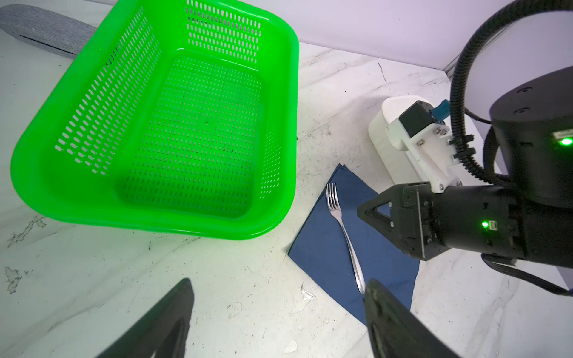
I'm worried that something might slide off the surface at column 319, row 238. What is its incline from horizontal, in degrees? 1 deg
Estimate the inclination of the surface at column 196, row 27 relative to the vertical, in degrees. 1 deg
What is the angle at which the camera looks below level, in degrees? 61 deg
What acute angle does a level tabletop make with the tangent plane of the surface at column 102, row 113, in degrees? 81 deg
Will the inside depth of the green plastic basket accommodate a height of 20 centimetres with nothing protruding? no
